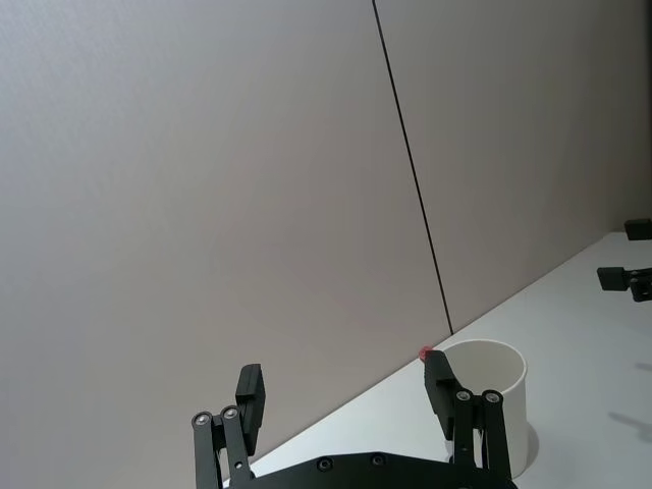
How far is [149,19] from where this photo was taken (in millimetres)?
385

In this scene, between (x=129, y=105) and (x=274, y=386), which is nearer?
(x=129, y=105)

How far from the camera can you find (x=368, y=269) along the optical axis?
54.1 cm

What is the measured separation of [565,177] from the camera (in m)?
0.698

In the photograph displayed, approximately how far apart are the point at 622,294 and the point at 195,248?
2.010 feet

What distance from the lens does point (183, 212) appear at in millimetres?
424

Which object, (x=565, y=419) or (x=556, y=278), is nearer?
(x=565, y=419)

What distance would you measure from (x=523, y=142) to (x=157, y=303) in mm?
581

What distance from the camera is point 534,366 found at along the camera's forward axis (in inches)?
20.07

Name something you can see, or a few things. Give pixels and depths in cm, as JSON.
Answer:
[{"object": "cup", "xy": [513, 426], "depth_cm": 36.0}]

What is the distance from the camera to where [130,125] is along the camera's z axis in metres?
0.390

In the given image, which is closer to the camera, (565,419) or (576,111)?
(565,419)

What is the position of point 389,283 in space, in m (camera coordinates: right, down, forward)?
(0.086, 0.063, 0.562)

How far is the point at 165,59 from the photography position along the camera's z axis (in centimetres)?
39.6

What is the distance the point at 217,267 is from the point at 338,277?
157 millimetres

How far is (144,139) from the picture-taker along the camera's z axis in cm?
39.7

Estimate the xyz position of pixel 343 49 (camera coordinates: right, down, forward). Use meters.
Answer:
(0.019, -0.227, 0.480)

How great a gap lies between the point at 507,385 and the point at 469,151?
0.337 meters
